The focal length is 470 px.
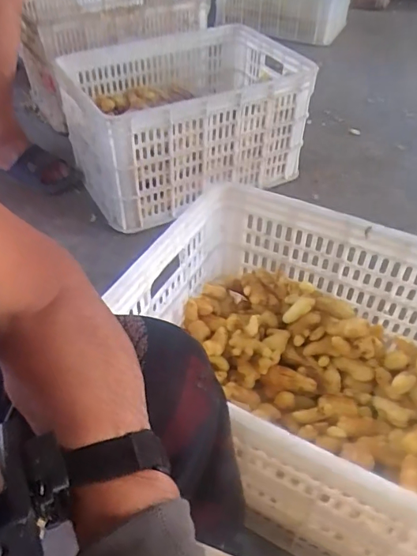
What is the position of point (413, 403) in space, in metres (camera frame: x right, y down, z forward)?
(0.304, 0.187, 0.699)

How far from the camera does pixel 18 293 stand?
28.5cm

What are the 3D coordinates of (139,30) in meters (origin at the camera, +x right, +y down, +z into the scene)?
(-0.193, -0.691, 1.309)

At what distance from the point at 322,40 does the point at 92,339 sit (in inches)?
87.82

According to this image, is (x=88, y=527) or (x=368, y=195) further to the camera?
(x=368, y=195)

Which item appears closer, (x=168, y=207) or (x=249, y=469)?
(x=249, y=469)

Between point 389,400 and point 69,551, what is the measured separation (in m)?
0.499

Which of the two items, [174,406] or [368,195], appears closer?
[174,406]

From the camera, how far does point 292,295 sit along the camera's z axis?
2.506 feet

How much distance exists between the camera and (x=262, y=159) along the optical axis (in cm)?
112.8

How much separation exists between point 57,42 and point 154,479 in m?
1.232

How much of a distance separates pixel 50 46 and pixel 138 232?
0.571 metres

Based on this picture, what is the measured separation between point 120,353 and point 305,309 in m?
0.494

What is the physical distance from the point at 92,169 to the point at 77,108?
0.460ft

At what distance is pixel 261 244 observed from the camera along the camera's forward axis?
0.771 meters

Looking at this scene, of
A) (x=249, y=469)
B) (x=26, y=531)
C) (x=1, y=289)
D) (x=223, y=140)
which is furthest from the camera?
(x=223, y=140)

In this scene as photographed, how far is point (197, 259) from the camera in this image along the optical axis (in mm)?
732

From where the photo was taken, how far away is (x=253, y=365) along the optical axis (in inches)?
28.64

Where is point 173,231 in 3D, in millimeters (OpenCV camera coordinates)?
(-48, -64, 645)

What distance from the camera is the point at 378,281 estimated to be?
0.704 metres

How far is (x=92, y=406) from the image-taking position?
27.0 centimetres

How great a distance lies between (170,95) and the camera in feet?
4.039

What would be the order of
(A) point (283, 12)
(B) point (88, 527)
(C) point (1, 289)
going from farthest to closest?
1. (A) point (283, 12)
2. (C) point (1, 289)
3. (B) point (88, 527)
